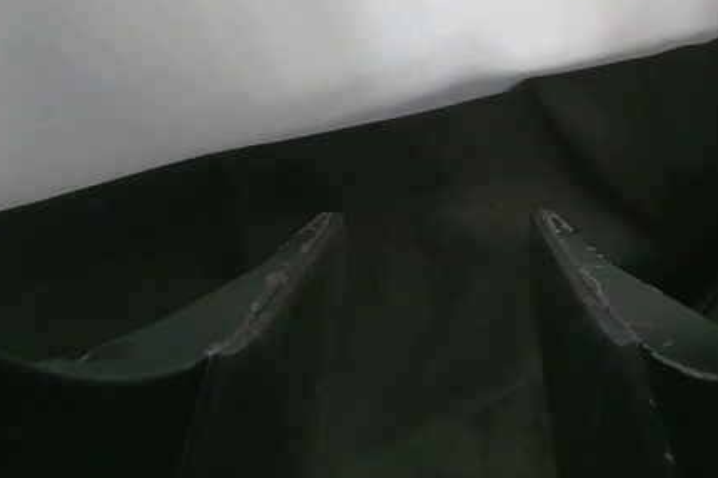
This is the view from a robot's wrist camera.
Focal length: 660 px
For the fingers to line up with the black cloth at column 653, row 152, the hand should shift 7.5 cm to the right.
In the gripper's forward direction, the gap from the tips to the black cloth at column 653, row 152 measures 5.1 cm.
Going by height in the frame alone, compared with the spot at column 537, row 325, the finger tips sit higher.
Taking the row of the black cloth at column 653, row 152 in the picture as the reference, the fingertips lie below it.
